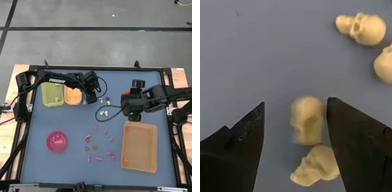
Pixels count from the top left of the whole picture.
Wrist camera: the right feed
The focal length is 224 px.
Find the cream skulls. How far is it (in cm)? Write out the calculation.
Position in the image: (361, 29)
Edges: (335, 24), (385, 32)
Span in the image = √((385 - 335)² + (32 - 24)²) = 51 px
True span ≈ 2.5 cm
Depth = focal length × true span / span in the image = 224 × 2.5 / 51 = 11.0 cm
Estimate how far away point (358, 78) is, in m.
0.118
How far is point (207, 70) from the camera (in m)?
0.124
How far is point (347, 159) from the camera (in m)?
0.081
